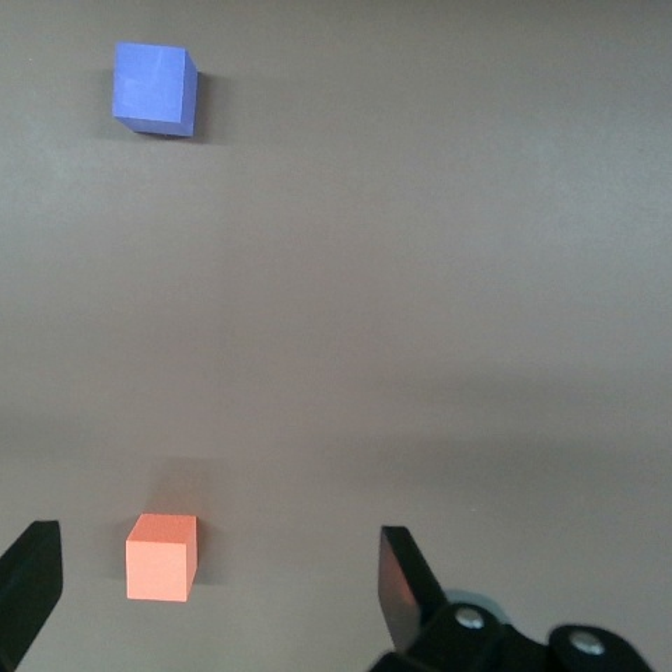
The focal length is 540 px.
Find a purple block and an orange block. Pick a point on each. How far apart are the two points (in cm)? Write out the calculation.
Purple block: pixel (153, 87), depth ≈ 45.2 cm
Orange block: pixel (160, 556), depth ≈ 53.1 cm
Gap across the image ≈ 42.5 cm
Depth gap = 53.1 − 45.2 = 7.9 cm
Distance = √(gap across the image² + depth gap²) = √(42.5² + 7.9²) = 43.2 cm
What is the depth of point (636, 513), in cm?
56.2
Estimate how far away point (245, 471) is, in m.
0.572
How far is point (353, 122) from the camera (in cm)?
51.0
